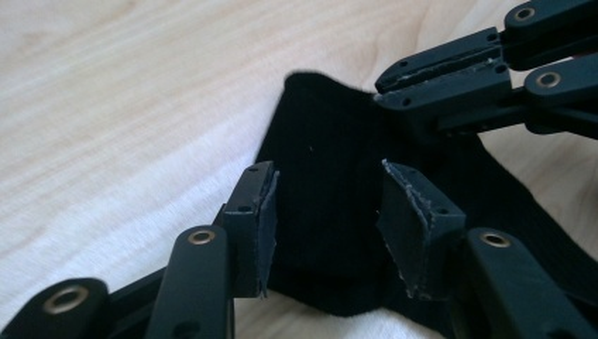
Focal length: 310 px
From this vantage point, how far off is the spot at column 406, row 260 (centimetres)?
Approximately 8 cm.
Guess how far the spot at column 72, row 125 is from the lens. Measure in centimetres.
13 cm or so.
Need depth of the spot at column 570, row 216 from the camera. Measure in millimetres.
148 mm.
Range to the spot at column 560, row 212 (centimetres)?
Maybe 15 cm.
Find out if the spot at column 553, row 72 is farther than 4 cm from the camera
yes
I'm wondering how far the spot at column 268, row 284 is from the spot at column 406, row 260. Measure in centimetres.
Approximately 5 cm.
